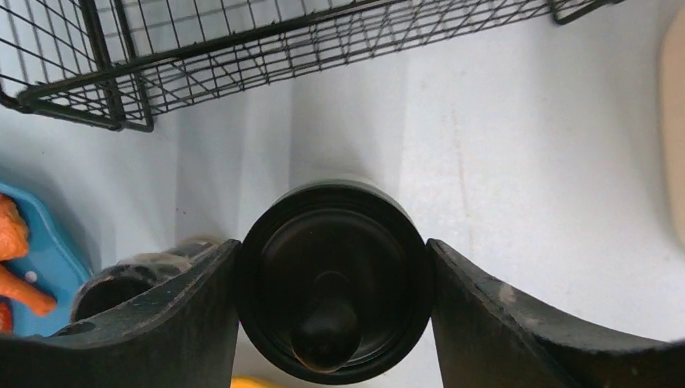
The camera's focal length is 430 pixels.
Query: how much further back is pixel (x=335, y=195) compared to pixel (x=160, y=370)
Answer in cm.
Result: 5.0 cm.
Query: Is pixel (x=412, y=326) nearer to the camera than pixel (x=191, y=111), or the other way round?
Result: Pixel (x=412, y=326).
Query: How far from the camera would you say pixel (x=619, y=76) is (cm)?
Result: 25.7 cm.
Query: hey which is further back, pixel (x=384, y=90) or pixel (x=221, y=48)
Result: Pixel (x=384, y=90).
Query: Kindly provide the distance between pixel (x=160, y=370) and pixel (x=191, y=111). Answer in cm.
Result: 20.1 cm.
